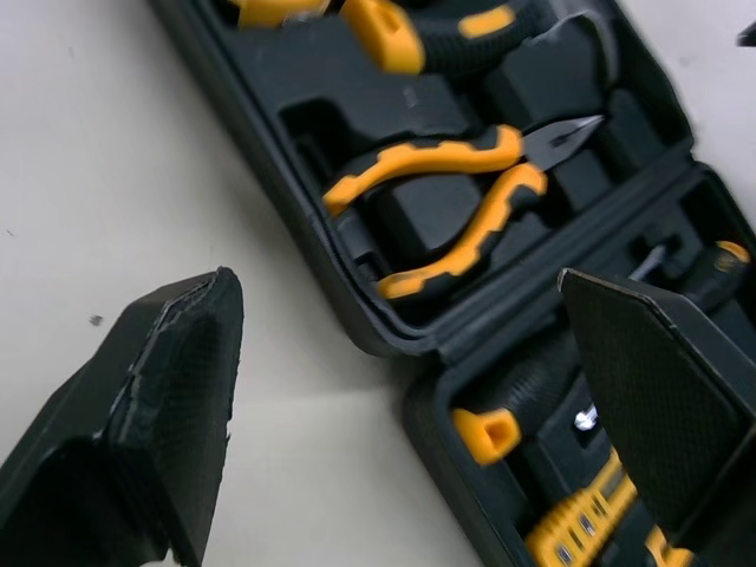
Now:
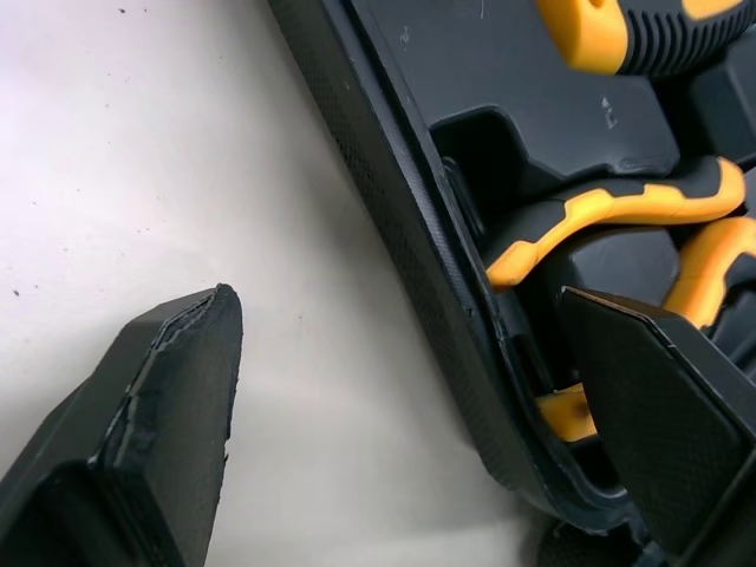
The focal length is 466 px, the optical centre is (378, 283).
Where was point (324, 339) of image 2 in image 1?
[253, 281]
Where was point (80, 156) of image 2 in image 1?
[72, 165]
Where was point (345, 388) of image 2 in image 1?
[271, 314]
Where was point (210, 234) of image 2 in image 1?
[167, 213]
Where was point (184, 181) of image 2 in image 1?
[147, 179]
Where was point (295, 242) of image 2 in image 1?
[229, 217]
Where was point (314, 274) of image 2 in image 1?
[244, 238]
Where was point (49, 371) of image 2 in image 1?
[56, 305]
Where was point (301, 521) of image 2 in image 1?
[245, 407]
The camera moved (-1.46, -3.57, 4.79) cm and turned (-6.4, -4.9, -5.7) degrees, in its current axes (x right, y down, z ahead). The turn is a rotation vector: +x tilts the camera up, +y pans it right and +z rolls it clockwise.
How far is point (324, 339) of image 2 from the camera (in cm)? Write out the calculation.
Match in image 1: (253, 281)
Lens distortion: small
With the camera's turn undone = (253, 281) rotated by (6.4, 4.9, 5.7) degrees = (297, 219)
Disparity in y = 219 - 339 = -120 px
Pixels from centre = 219 - 283 = -64 px
Depth = (focal length * move down - pixels from centre * move ahead) / disparity = (466 * (-3.57) - (-64) * 4.79) / (-120) = (-1663.62 - (-306.56)) / (-120) = -1357.06 / (-120) = 11.3 cm
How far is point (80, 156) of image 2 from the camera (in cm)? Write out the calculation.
Match in image 1: (72, 165)
Lens distortion: small
With the camera's turn undone = (72, 165) rotated by (6.4, 4.9, 5.7) degrees = (131, 87)
Disparity in y = 87 - 156 = -69 px
Pixels from centre = 87 - 283 = -196 px
Depth = (focal length * move down - pixels from centre * move ahead) / disparity = (466 * (-3.57) - (-196) * 4.79) / (-69) = (-1663.62 - (-938.84)) / (-69) = -724.78 / (-69) = 10.5 cm
